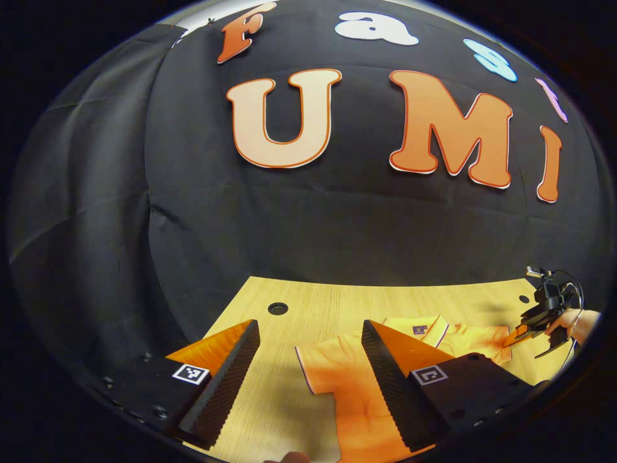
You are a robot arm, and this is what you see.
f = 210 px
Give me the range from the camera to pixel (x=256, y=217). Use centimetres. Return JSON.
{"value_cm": 61.8}
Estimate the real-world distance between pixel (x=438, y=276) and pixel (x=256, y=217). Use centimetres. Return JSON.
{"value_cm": 63.3}
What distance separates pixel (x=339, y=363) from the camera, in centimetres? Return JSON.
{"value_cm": 34.0}
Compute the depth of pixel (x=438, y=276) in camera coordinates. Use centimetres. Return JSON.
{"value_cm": 56.8}
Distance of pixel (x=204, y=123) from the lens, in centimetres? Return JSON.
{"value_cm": 50.0}
